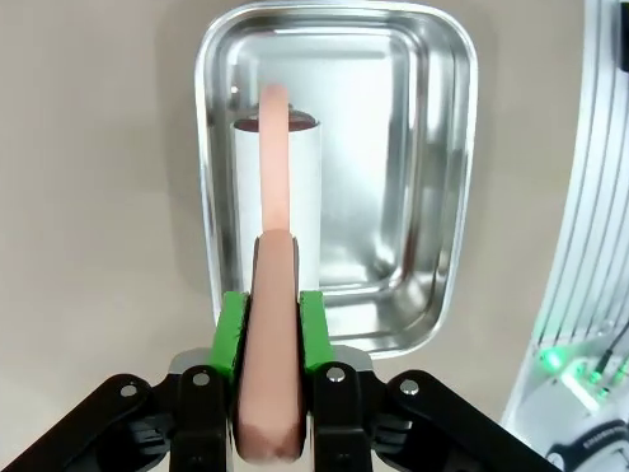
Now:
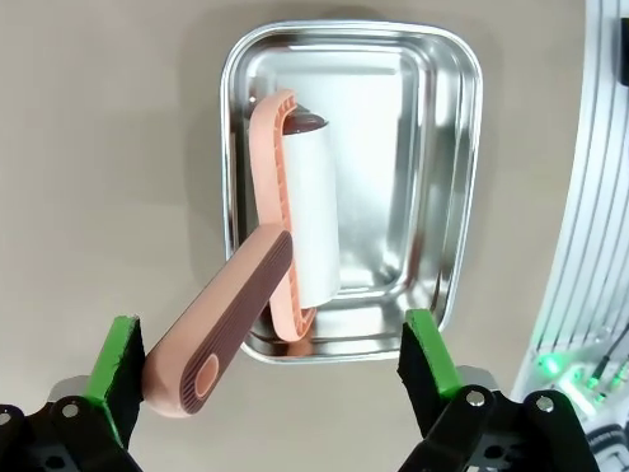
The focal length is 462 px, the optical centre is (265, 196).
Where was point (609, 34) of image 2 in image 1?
[608, 20]
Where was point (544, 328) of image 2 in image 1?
[545, 323]
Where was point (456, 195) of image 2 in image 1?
[451, 186]
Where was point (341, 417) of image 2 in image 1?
hidden
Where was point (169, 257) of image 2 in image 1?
[151, 255]
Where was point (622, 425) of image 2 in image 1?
[625, 420]
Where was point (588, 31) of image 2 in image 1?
[587, 16]
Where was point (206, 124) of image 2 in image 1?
[186, 114]
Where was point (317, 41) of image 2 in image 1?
[301, 24]
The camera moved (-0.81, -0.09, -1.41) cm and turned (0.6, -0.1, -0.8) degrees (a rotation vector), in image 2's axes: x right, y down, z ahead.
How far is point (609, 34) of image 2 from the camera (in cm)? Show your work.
Same point in image 1: (608, 20)
Lens distortion: too large to triangulate
Estimated depth ≈ 39.1 cm
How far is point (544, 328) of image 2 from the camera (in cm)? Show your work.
Same point in image 1: (545, 323)
Lens distortion: too large to triangulate
Estimated depth ≈ 51.0 cm
